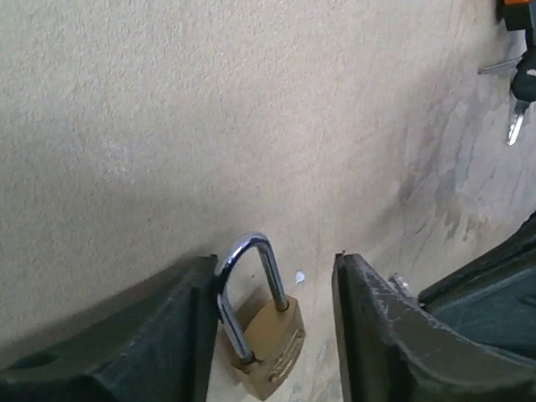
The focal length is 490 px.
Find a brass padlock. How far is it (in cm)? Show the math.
Location: (268, 342)
Opposite edges: (239, 238), (279, 386)
Span in the image = sqrt((279 - 239)^2 + (386 - 238)^2) = 153 px
Physical span: about 5.3 cm
Distance = focal length * physical span / span in the image = 490 * 5.3 / 153 = 17.0 cm
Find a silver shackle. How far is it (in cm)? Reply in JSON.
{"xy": [252, 240], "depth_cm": 16.2}
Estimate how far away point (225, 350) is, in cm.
16.6
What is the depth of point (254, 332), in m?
0.164
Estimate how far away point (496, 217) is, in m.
0.352
